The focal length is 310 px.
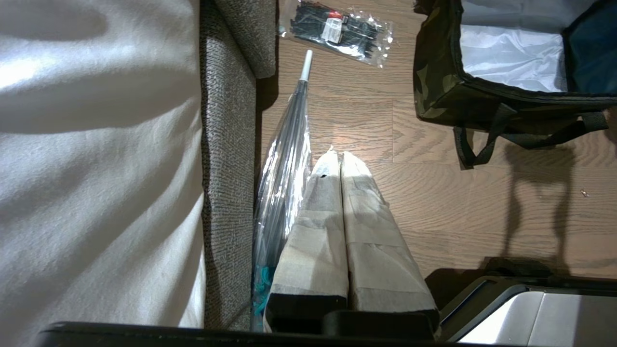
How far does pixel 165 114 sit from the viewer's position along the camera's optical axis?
0.752ft

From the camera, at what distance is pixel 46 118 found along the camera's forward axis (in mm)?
135

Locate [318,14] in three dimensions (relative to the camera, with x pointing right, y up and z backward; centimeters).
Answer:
(2.5, 35.2, -67.0)

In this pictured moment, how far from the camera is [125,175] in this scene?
18.2cm

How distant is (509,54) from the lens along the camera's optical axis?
2.094ft

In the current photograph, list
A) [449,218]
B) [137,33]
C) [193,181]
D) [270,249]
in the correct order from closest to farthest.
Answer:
[137,33]
[193,181]
[270,249]
[449,218]

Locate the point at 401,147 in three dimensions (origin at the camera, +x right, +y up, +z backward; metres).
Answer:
(0.197, 0.062, -0.645)

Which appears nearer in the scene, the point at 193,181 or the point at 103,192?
the point at 103,192

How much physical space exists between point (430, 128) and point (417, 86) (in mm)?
90

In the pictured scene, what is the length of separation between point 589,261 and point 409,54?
0.554m

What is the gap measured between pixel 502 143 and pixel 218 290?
607 mm

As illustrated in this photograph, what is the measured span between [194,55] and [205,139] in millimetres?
81

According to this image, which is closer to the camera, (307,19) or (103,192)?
(103,192)

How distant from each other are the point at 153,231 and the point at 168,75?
11.5 centimetres

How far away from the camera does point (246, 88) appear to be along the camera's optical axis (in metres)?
0.458

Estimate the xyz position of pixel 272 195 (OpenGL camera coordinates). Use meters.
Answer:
(-0.069, -0.036, -0.613)

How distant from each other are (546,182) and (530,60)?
0.253m

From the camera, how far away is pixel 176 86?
0.245m

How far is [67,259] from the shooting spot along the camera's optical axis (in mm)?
146

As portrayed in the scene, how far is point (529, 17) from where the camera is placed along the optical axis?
0.598 metres

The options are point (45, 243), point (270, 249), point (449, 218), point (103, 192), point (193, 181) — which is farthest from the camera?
point (449, 218)

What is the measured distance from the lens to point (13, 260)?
12.2 centimetres

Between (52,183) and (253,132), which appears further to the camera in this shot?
(253,132)
